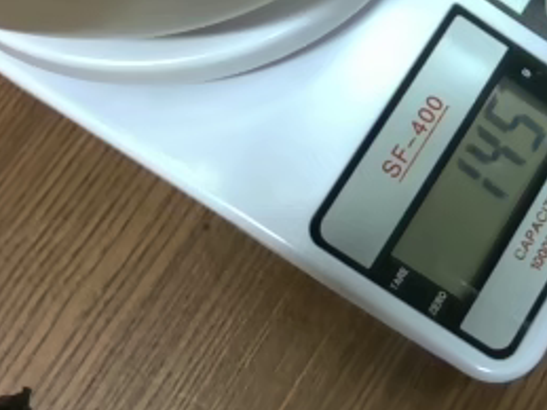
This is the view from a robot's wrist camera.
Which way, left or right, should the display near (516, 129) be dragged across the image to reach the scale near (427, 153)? Left.
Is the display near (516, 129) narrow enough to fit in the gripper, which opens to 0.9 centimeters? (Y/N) N.
